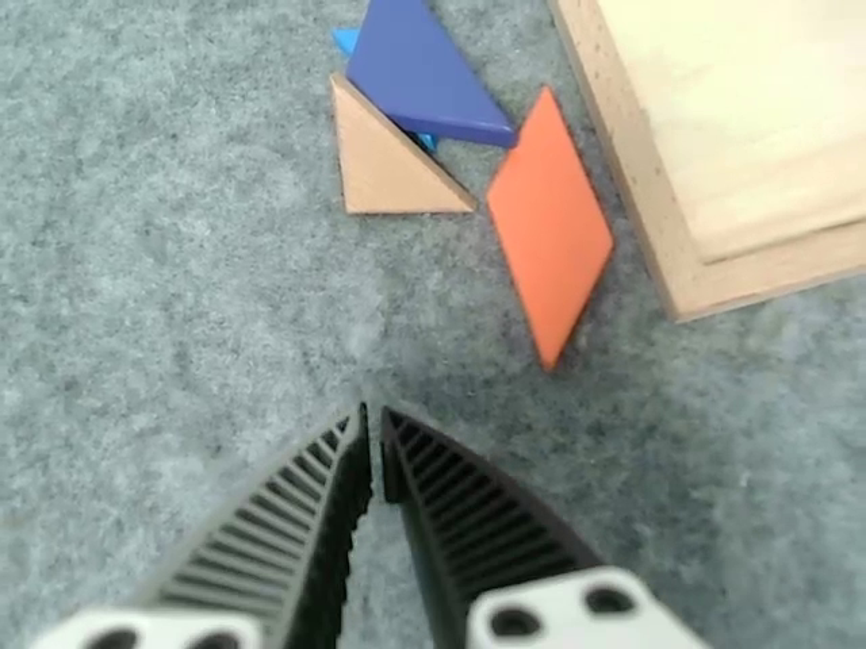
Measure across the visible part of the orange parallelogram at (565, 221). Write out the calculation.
Actual size: about 2.4 cm
Edges: (500, 244), (601, 209)
Apparent size = sqrt((601 - 500)^2 + (244 - 209)^2) = 107 px
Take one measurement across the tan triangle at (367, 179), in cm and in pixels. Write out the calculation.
Actual size: about 2.2 cm
Edges: (345, 204), (408, 137)
Apparent size = sqrt((408 - 345)^2 + (204 - 137)^2) = 92 px
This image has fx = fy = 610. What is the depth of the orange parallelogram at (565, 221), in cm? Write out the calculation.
Depth = focal length * actual size / apparent size = 610 * 2.4 / 107 = 13.7 cm
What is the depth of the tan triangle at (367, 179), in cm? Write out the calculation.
Depth = focal length * actual size / apparent size = 610 * 2.2 / 92 = 14.6 cm
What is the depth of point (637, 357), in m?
0.138
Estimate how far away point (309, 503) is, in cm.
9.6
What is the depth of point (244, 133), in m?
0.166
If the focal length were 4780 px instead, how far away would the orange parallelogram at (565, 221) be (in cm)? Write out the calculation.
Depth = focal length * actual size / apparent size = 4780 * 2.4 / 107 = 107.2 cm
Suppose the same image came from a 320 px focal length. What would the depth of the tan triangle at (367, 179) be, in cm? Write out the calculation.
Depth = focal length * actual size / apparent size = 320 * 2.2 / 92 = 7.7 cm
